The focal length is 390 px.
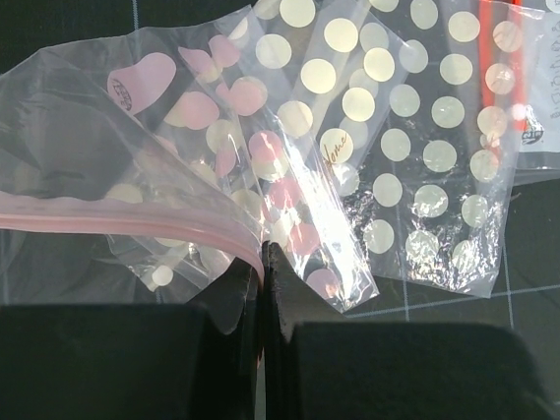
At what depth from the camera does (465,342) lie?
0.033 m

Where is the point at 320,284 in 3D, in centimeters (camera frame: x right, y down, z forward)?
(3.2, 6.0, 31.3)

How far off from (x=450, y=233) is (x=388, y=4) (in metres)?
0.210

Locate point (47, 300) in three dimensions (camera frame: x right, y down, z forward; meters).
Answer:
(-0.173, 0.068, 0.280)

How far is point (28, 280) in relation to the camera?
0.278 meters

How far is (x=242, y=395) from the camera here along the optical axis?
0.065 meters

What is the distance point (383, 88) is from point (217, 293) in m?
0.295

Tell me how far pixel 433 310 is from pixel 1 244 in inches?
13.89

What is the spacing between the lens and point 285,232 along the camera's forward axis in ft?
1.019

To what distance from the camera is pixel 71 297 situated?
28.4 cm

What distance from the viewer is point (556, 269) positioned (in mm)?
370

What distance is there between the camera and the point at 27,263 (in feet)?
0.914

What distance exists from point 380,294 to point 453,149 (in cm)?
14.5

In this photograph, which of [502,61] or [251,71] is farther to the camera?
[502,61]

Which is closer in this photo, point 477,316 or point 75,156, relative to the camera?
point 75,156

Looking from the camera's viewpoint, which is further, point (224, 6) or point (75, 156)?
point (224, 6)

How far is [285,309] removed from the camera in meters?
0.083

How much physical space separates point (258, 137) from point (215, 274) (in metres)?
0.114

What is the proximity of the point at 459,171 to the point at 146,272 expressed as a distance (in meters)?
0.281

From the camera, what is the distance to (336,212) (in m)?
0.321

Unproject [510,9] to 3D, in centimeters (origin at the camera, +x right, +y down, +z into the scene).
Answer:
(21.5, -18.7, 36.1)
